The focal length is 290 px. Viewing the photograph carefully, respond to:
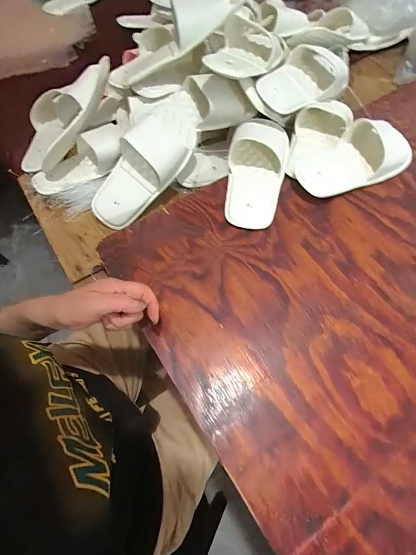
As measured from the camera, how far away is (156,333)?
1.242 feet

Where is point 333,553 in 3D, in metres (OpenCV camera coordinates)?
(0.119, 0.261, 0.276)

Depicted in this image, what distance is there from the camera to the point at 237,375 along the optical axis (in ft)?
1.158

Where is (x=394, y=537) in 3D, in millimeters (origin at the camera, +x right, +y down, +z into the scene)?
(178, 249, 279)

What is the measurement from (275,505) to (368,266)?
0.319 metres

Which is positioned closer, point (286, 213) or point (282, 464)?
point (282, 464)

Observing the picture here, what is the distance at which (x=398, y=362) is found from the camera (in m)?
0.356

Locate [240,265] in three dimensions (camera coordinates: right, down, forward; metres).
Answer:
(0.047, -0.017, 0.423)

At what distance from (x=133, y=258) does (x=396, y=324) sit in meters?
0.369

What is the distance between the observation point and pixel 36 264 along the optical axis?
1327mm

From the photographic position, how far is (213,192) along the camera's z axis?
1.616ft

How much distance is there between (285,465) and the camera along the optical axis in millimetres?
312

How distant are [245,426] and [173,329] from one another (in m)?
0.142

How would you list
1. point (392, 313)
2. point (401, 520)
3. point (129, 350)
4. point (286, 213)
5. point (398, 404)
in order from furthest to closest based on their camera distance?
point (129, 350), point (286, 213), point (392, 313), point (398, 404), point (401, 520)

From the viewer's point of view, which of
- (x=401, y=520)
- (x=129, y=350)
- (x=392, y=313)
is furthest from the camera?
(x=129, y=350)

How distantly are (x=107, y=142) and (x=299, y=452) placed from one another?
0.557 meters

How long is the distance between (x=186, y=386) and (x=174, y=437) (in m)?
0.162

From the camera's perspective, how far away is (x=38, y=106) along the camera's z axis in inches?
24.81

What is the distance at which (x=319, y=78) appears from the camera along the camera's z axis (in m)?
0.609

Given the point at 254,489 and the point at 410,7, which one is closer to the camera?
the point at 254,489

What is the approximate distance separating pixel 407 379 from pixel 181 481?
0.336 meters

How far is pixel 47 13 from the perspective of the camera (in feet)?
2.969
